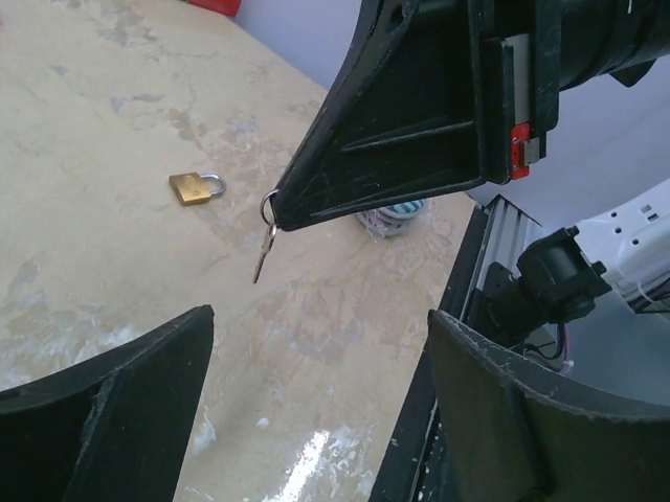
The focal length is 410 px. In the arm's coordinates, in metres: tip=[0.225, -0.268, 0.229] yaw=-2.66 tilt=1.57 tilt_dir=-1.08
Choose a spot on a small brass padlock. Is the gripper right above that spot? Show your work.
Small brass padlock: pixel (190, 185)
Where the gripper would land: (211, 470)
Error right in the image ≈ -0.082 m
Error up in the image ≈ 0.263 m
Image right, in the arm's axes = (cos(yaw), sin(yaw)) = (cos(-2.66), sin(-2.66)) = (-0.886, -0.463)
Image up, in the arm's axes = (-sin(yaw), cos(yaw)) = (0.463, -0.886)
Move = error right × image right + error up × image up = -0.082 × (-0.886, -0.463) + 0.263 × (0.463, -0.886) = (0.194, -0.195) m
Goal = tip + move = (0.225, -0.268) + (0.194, -0.195) = (0.419, -0.463) m
Length of the move = √(0.194² + (-0.195)²) = 0.275 m
Lined up (within 0.02 m)? 0.275 ≥ 0.02, so no
